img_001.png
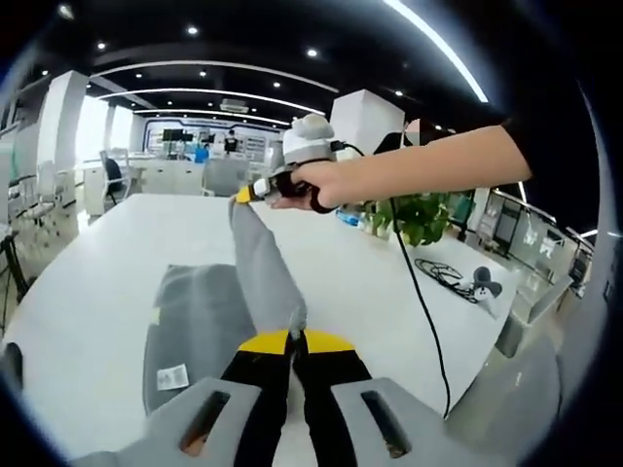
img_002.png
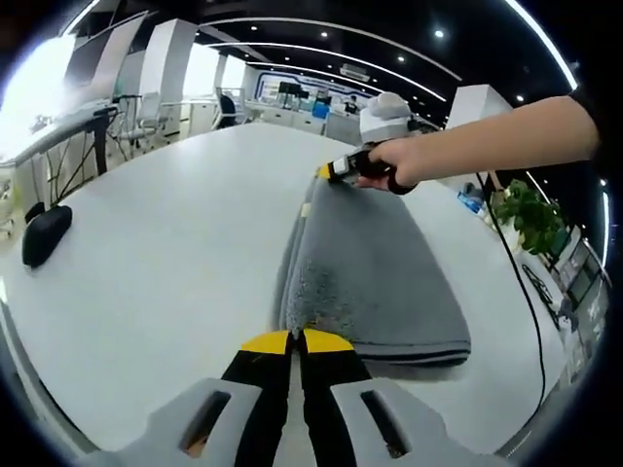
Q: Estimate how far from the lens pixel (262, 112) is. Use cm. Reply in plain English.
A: From the viewpoint of this photo, pixel (262, 112) is 244.0 centimeters away.
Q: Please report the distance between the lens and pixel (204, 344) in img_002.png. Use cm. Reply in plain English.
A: Pixel (204, 344) in img_002.png has a depth from the camera of 10.8 centimeters.
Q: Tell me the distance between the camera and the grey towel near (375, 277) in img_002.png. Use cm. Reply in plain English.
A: Measured from the camera, the grey towel near (375, 277) in img_002.png is 16.4 centimeters away.
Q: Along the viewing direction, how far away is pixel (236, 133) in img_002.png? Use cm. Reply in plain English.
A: The image puts pixel (236, 133) in img_002.png at a depth of 60.2 centimeters.
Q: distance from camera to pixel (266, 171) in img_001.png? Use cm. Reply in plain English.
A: In camera coordinates, pixel (266, 171) in img_001.png has a depth of 286.2 centimeters.
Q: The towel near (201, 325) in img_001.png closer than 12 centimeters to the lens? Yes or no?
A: no
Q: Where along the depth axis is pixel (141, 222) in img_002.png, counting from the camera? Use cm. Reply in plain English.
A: Pixel (141, 222) in img_002.png lies at roughly 17.4 centimeters from the camera.
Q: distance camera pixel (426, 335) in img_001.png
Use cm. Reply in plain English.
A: The camera sees pixel (426, 335) in img_001.png at a depth of 35.1 centimeters.
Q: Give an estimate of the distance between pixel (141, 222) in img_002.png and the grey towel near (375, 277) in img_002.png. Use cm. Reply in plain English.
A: The distance separating pixel (141, 222) in img_002.png and the grey towel near (375, 277) in img_002.png is roughly 24.4 centimeters.
